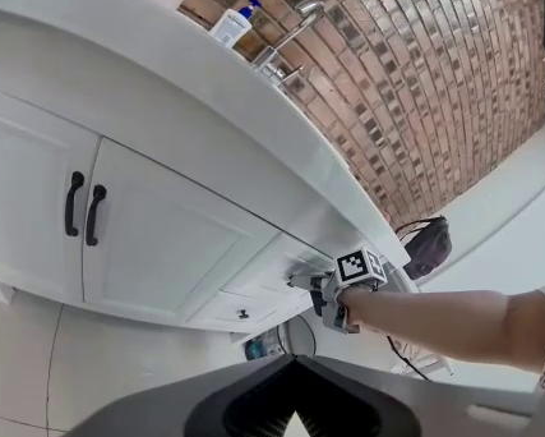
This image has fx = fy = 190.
Q1. what is distance of the top drawer seen at 262,274 to the camera
(Unit: centimetres)
A1. 42.5

Q2. Can you see whether the spot at pixel 298,335 or the spot at pixel 142,334 is farther from the camera?
A2. spot at pixel 298,335

Q3. How far away does the spot at pixel 425,183 sit from the point where this was shot, in centimetres?
A3. 105.5

